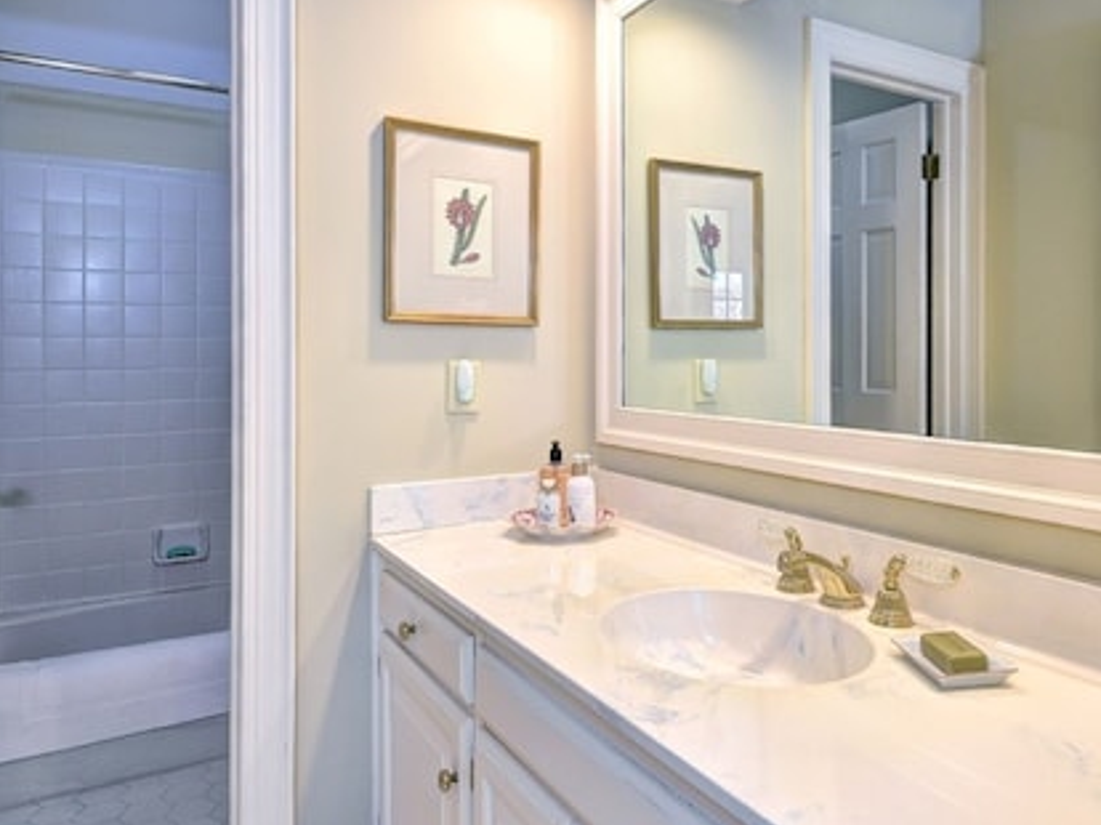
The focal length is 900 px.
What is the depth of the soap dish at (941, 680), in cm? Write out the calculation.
Endpoints: (893, 647), (1016, 673)
Physical span: about 13.8 cm
Apparent span = sqrt((1016 - 893)^2 + (673 - 647)^2) = 126 px
Distance from the camera = focal length * physical span / apparent span = 900 * 13.8 / 126 = 98.6 cm
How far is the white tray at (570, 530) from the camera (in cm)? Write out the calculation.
Endpoints: (511, 524), (616, 525)
Physical span: about 21.5 cm
Apparent span = sqrt((616 - 511)^2 + (525 - 524)^2) = 105 px
Distance from the camera = focal length * physical span / apparent span = 900 * 21.5 / 105 = 184.3 cm
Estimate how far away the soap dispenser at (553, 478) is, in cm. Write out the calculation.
Endpoints: (552, 440), (552, 527)
Physical span: about 17.8 cm
Apparent span = 527 - 440 = 87 px
Distance from the camera = focal length * physical span / apparent span = 900 * 17.8 / 87 = 184.1 cm
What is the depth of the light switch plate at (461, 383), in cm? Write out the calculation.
Endpoints: (463, 358), (463, 415)
Physical span: about 12.1 cm
Apparent span = 415 - 358 = 57 px
Distance from the camera = focal length * physical span / apparent span = 900 * 12.1 / 57 = 191.1 cm
